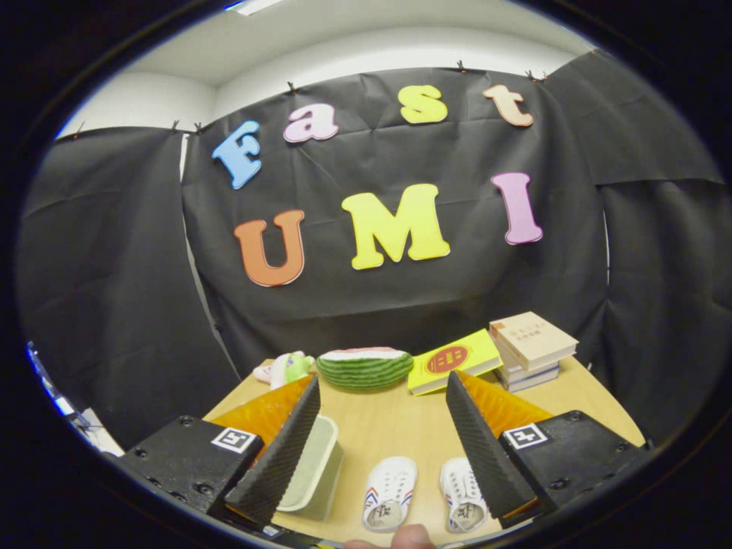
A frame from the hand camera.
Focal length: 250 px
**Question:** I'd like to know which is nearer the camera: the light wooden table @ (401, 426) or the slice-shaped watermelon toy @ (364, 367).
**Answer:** light wooden table

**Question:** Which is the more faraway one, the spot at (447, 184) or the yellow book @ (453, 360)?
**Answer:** spot at (447, 184)

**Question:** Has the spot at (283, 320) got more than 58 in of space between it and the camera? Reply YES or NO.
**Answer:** NO.

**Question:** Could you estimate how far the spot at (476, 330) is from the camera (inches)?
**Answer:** 33.1

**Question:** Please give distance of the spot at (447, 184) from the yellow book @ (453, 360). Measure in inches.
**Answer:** 26.4

